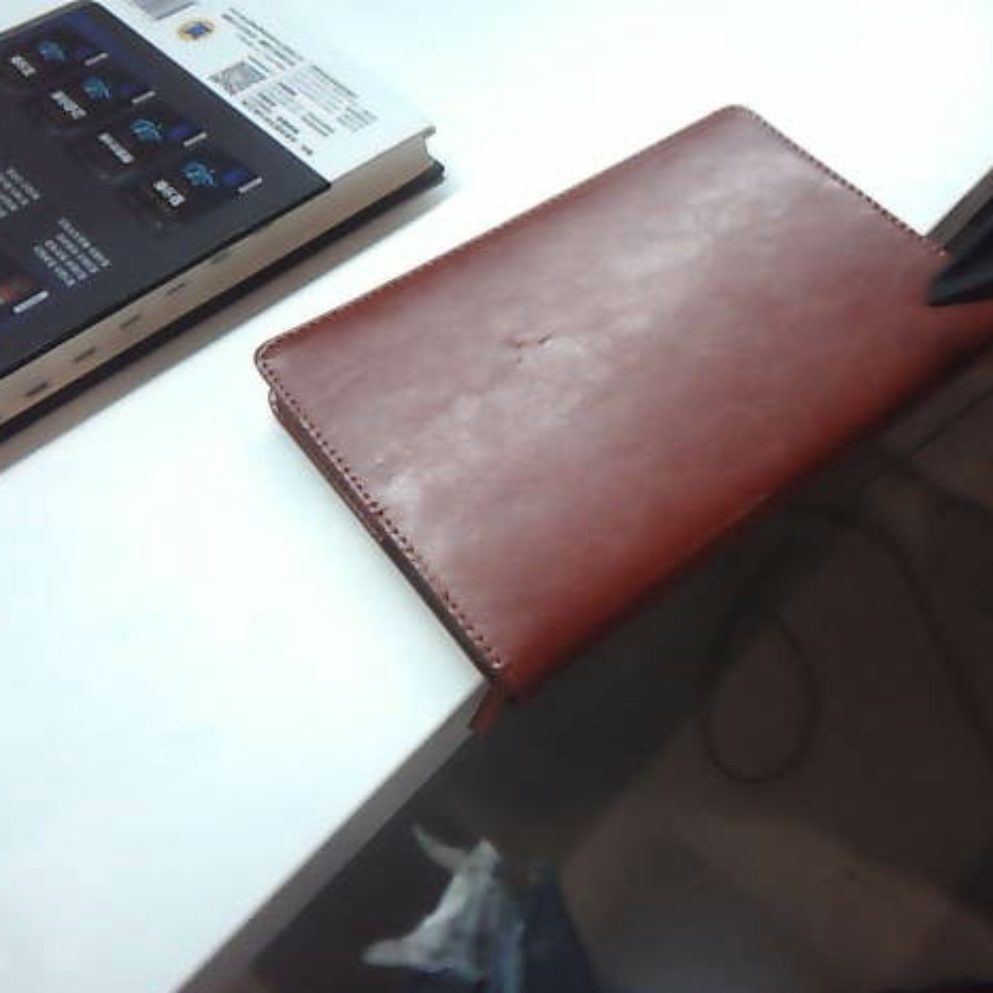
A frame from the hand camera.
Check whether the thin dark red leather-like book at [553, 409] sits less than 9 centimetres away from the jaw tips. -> No
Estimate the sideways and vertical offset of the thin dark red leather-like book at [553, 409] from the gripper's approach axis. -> 1.0 centimetres to the left / 3.9 centimetres down
